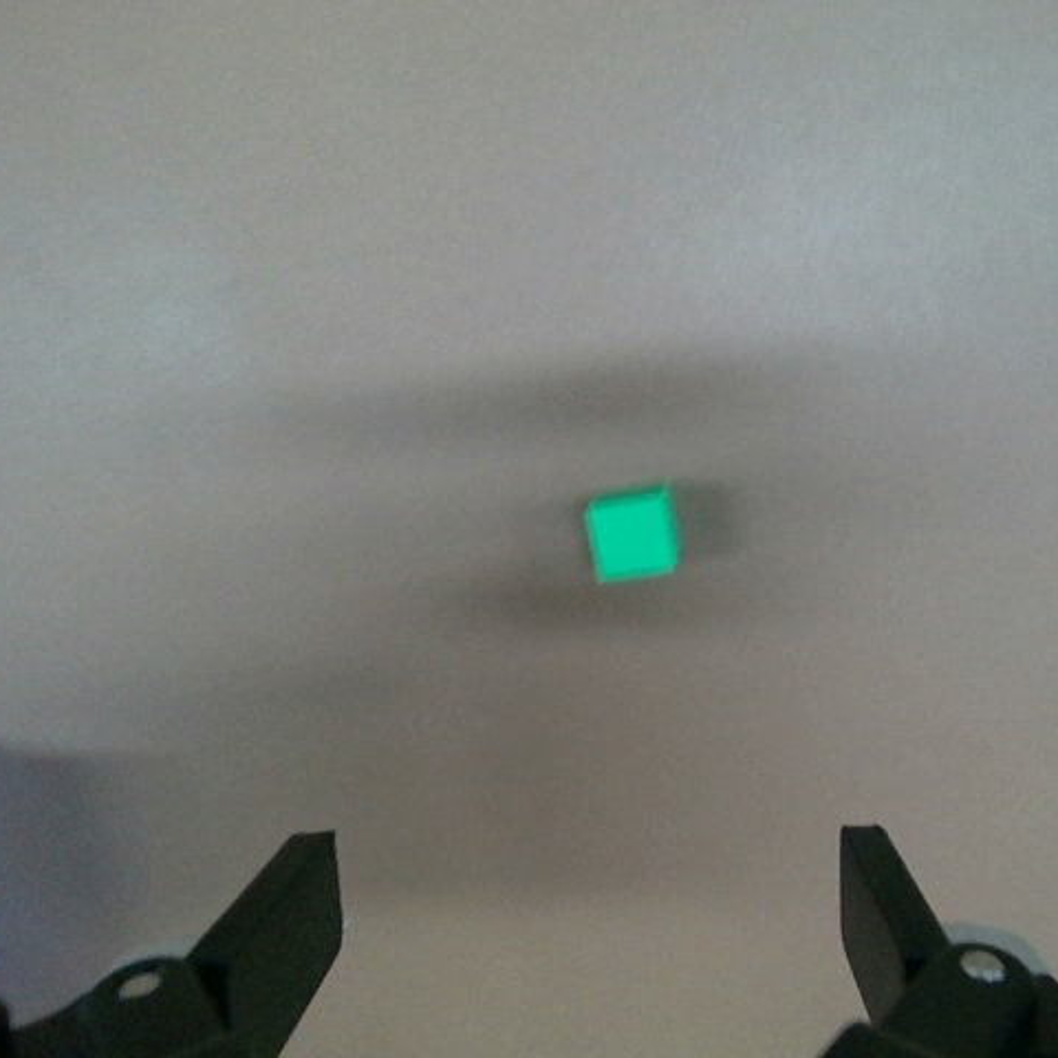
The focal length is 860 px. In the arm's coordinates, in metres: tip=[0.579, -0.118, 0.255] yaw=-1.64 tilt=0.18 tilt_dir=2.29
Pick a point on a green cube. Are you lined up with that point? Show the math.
Green cube: at (633, 534)
Going straight down, the gripper lands at: (685, 527)
Offset right in the image ≈ -0.022 m
Offset up in the image ≈ 0.003 m
Image right, in the arm's axes = (cos(yaw), sin(yaw)) = (cos(-1.64), sin(-1.64)) = (-0.069, -0.998)
Image up, in the arm's axes = (-sin(yaw), cos(yaw)) = (0.998, -0.069)
Move = offset right × image right + offset up × image up = -0.022 × (-0.069, -0.998) + 0.003 × (0.998, -0.069) = (0.005, 0.022) m
Target = tip + move = (0.579, -0.118) + (0.005, 0.022) = (0.584, -0.096) m
Distance to move = √(0.005² + 0.022²) = 0.023 m
Lined up (within 0.02 m)? 0.023 ≥ 0.02, so no
